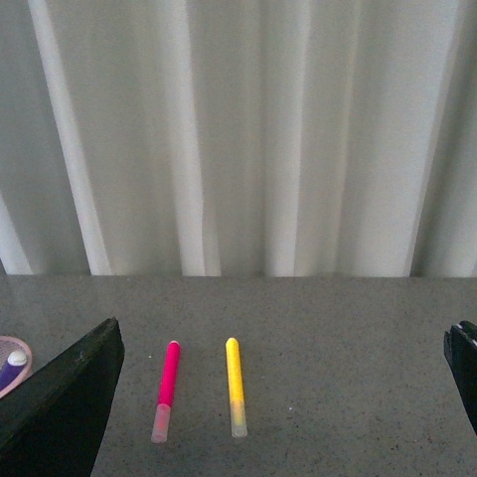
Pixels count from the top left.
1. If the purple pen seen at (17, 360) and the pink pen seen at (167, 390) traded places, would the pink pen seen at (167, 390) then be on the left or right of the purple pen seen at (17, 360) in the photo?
left
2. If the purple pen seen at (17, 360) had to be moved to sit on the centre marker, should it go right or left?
right
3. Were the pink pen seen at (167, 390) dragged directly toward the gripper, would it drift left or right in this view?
right
